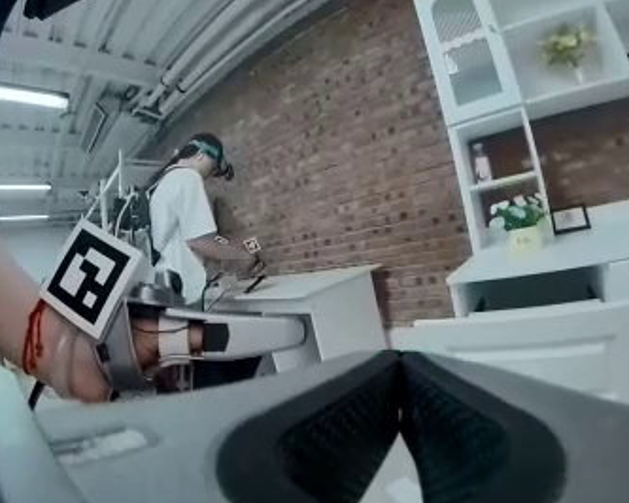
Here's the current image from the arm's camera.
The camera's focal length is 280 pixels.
Please report how much more distance separates the camera from the point at (x=348, y=165) than from the point at (x=507, y=191).
A) 1.46 m B) 0.35 m C) 0.57 m D) 0.91 m
C

How much more distant than the point at (x=293, y=14) is the point at (x=238, y=99)?
A) 0.29 m B) 0.52 m
B

distance camera the point at (x=429, y=256)
A) 2.49 m B) 1.37 m C) 4.55 m
B

Can you tell if the point at (x=195, y=0) is more than 3 m away from the camera?
A) Yes B) No
B

Tell me the distance between the point at (x=293, y=14) and the point at (x=429, y=256).
A) 0.63 m B) 1.98 m C) 1.12 m
B

